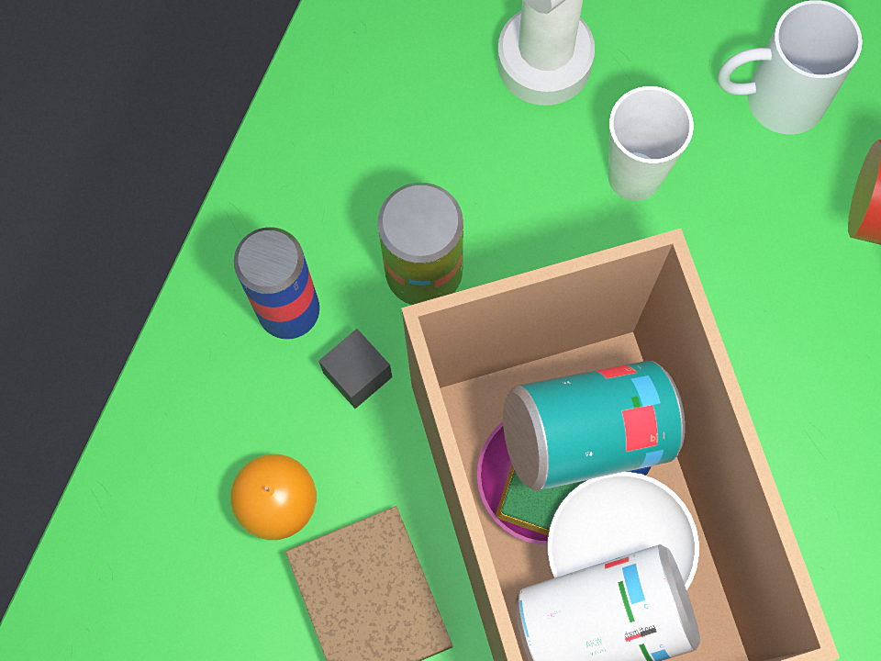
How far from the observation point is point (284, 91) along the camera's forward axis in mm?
1206

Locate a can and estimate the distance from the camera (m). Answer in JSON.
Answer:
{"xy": [593, 424], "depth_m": 0.916}

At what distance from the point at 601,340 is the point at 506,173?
0.17 metres

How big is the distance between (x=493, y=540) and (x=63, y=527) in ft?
1.14

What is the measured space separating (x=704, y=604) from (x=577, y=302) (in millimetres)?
271

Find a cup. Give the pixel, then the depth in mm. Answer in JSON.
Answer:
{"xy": [646, 136], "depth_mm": 1153}

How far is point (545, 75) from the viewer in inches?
46.04

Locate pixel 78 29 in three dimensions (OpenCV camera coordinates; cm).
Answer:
(-54.2, -45.0, 202.8)

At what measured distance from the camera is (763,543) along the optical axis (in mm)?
919

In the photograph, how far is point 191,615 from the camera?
1079 millimetres

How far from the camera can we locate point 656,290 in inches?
39.91

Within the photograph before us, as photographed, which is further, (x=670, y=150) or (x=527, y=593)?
(x=670, y=150)

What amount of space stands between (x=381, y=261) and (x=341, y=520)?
22.4cm

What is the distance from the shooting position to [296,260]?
1020 mm

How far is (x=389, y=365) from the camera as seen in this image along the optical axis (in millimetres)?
1094

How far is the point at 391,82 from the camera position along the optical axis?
3.963ft

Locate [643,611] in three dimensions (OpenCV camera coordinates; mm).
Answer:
(134, 185, 891)

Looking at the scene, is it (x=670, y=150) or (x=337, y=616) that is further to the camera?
(x=670, y=150)

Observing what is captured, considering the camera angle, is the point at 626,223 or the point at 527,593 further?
the point at 626,223
